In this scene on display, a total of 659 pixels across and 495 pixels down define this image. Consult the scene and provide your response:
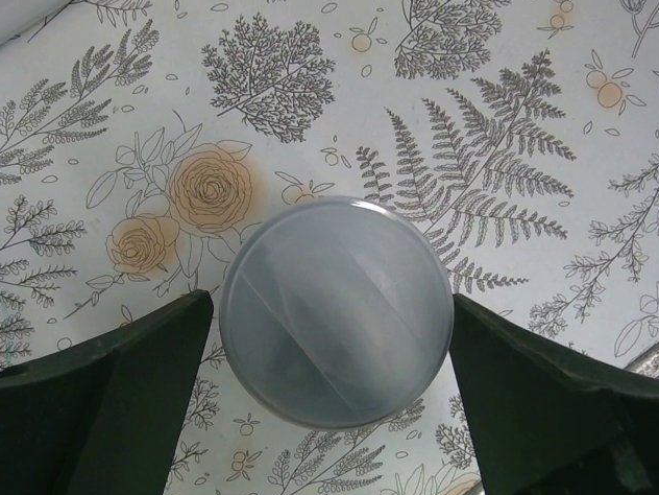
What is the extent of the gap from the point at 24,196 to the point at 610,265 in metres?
0.274

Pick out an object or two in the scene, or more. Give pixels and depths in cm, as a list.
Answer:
- pale-lidded can (336, 310): 11.6 cm

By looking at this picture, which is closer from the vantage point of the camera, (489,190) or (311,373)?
(311,373)

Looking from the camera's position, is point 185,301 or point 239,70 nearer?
point 185,301

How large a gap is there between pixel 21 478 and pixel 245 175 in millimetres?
141

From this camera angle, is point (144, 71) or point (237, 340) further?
point (144, 71)

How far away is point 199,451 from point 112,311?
74 millimetres

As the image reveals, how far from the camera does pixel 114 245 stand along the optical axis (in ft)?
0.603

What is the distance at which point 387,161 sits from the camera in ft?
0.621

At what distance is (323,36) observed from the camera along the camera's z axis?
191 mm

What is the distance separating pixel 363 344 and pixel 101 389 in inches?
2.58

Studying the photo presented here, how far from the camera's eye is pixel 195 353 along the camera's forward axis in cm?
13.8

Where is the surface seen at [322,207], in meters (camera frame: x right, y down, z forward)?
(-0.002, -0.012, 0.117)

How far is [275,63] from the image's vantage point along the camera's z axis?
0.623 ft

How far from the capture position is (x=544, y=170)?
0.626 ft

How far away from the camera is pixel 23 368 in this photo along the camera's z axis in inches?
3.18

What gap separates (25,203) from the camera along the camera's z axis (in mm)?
184

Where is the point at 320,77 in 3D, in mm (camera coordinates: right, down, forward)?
(-4, -79, 190)
